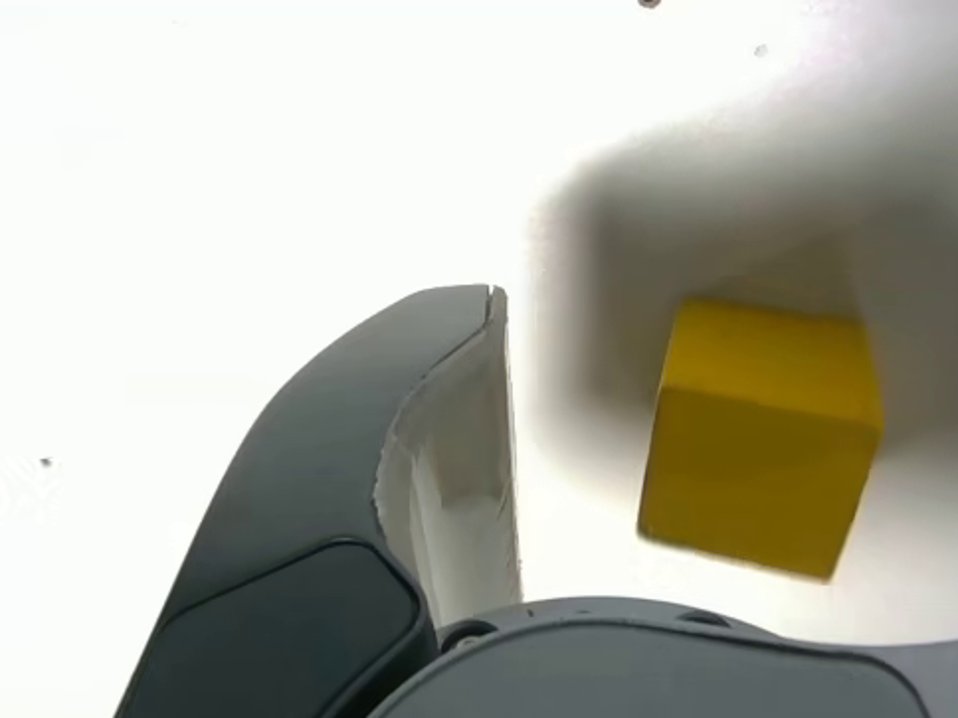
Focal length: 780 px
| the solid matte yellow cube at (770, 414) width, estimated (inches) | 1.6 |
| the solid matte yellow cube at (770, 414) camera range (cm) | 14.3 |
